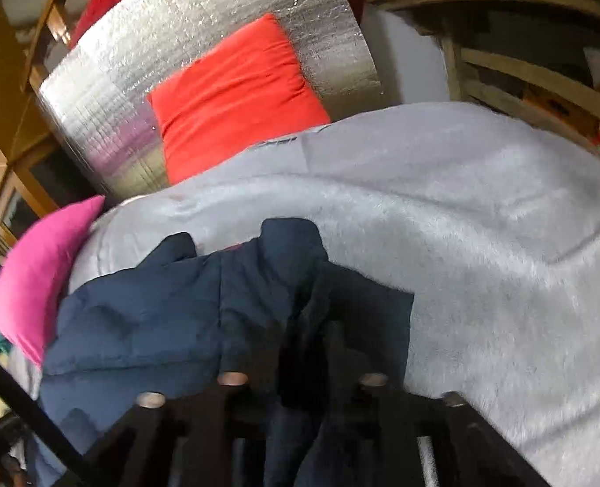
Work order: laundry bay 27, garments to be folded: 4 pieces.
Question: What's the length of the vector from point 517,159 to point 505,321, in centimetres? No need to be exact.
Answer: My estimate is 19 centimetres.

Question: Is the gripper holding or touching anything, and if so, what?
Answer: The gripper appears to be at the dark blue garment, but it is not clear whether it is grasping it.

Question: Please identify which of point 90,135 and point 483,270 is nearest the camera.
Answer: The closer one is point 483,270.

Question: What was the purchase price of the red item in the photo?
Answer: The photo cannot show that.

Question: Is the grey blanket seen at 493,233 less than 9 centimetres away from where the picture was taken?
Answer: no

Question: how far apart the grey blanket seen at 493,233 and point 90,135
[centimetres] No need to be exact.
Answer: approx 102 centimetres

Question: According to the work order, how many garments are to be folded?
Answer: 4 pieces.

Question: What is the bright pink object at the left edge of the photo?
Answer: A pillow or cushion.

